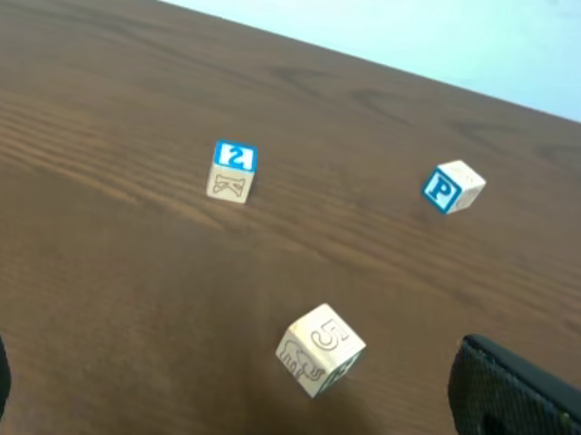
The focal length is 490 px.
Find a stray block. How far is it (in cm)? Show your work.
Position in the image: (237, 157)
Edge pixels: (225, 200), (239, 144)
Size in pixels = √((239 - 225)² + (200 - 144)²) = 58 px
Physical size ≈ 4.1 cm
Depth = focal length · physical size / size in pixels = 490 · 4.1 / 58 = 34.6 cm
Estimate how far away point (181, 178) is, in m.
0.358
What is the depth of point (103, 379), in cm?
23.5
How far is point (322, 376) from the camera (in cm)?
23.5
